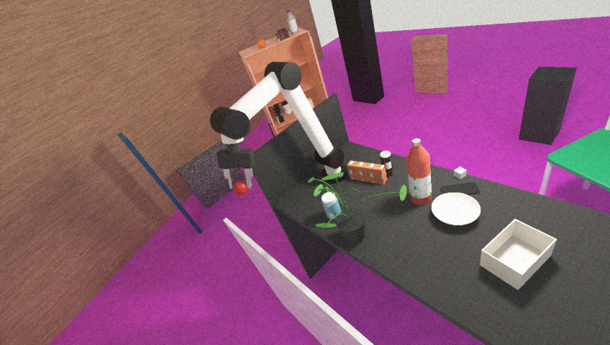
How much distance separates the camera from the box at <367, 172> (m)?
about 1.41 m
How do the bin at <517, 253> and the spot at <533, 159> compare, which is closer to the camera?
the bin at <517, 253>
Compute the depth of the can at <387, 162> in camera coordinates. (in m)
about 1.37 m
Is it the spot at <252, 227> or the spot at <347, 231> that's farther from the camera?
the spot at <252, 227>
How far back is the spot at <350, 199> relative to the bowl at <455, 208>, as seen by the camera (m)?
about 0.23 m
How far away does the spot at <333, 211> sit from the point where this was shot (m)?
about 1.29 m
